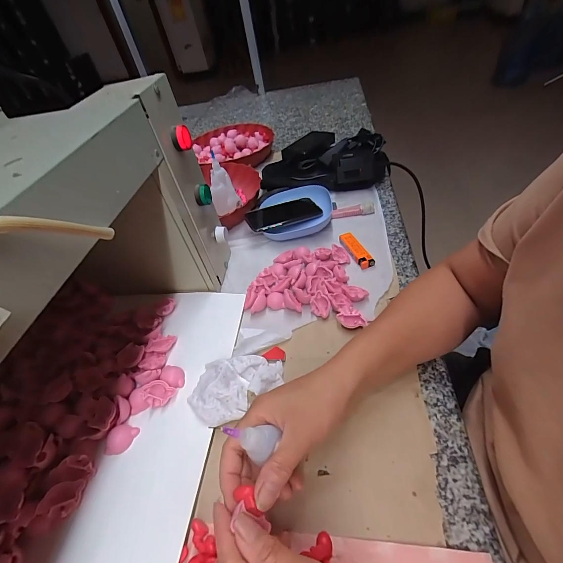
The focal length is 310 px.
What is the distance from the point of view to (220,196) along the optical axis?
24.31 inches

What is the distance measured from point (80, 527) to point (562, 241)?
18.47 inches

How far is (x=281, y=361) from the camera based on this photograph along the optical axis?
388 mm

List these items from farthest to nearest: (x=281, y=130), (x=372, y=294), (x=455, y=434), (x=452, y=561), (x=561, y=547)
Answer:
1. (x=281, y=130)
2. (x=372, y=294)
3. (x=455, y=434)
4. (x=452, y=561)
5. (x=561, y=547)

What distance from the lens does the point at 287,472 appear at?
238 millimetres

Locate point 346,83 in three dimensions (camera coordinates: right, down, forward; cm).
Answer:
(23.6, -71.9, 112.5)

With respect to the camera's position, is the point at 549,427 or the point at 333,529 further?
the point at 333,529

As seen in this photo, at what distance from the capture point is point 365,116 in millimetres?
886

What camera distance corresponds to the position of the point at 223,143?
814 mm

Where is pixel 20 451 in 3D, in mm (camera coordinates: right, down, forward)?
(-252, 165, 299)

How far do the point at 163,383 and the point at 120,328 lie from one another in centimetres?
12.2

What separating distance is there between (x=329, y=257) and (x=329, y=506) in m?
0.33

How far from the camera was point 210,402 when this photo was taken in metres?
0.34

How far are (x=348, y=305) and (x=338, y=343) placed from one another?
59 mm

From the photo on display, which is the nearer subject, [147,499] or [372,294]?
[147,499]

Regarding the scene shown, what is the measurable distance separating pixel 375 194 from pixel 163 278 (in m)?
0.42

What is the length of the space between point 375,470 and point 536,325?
189 millimetres

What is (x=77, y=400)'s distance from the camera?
1.142 ft

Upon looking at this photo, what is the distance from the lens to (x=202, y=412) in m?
0.34

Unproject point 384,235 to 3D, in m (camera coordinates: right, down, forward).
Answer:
(0.172, -0.077, 0.518)

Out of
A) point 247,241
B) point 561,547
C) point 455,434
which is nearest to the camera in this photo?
point 561,547

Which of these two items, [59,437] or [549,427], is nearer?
[549,427]

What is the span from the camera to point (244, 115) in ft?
3.77
